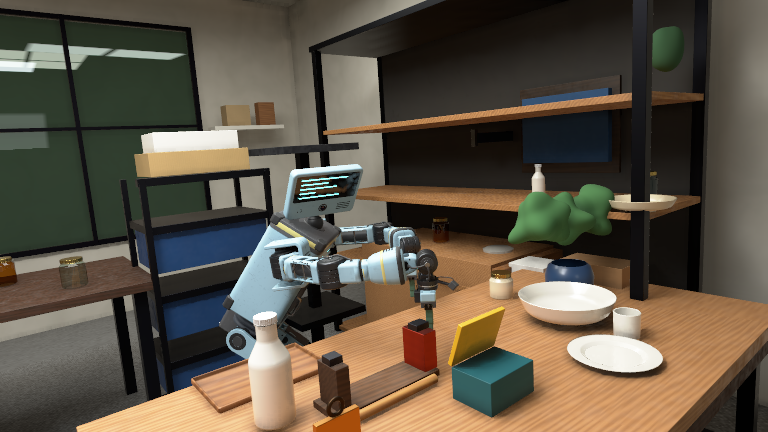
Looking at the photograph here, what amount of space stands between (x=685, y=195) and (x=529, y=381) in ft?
5.153

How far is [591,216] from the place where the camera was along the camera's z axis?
189.4 centimetres

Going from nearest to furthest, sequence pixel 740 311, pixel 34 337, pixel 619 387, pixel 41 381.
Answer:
pixel 619 387 → pixel 740 311 → pixel 41 381 → pixel 34 337

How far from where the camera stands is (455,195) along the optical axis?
9.577 feet

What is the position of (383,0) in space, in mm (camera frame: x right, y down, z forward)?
(-4, -1913, 4208)

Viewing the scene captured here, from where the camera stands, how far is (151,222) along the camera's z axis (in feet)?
8.207

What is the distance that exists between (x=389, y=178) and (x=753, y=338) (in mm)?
2821

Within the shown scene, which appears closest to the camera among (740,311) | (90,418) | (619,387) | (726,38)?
(619,387)

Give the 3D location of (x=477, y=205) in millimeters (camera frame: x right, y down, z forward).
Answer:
(494, -55, 2502)

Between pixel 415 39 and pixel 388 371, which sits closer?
pixel 388 371

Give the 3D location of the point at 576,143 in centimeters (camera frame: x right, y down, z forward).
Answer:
(105.8, -39.9, 260.7)

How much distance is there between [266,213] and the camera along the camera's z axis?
8.797 ft

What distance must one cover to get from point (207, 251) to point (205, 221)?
0.164 meters

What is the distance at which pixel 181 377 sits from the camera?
2469 mm

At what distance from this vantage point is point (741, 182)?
2365mm

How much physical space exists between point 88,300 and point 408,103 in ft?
8.215

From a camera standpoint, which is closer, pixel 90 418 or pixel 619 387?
pixel 619 387

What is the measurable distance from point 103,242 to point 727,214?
15.852ft

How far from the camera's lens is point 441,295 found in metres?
2.829

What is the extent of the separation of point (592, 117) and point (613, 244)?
0.698 meters

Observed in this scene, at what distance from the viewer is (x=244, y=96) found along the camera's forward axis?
17.171ft

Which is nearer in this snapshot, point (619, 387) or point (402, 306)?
point (619, 387)

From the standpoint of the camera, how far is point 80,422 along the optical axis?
8.836 feet
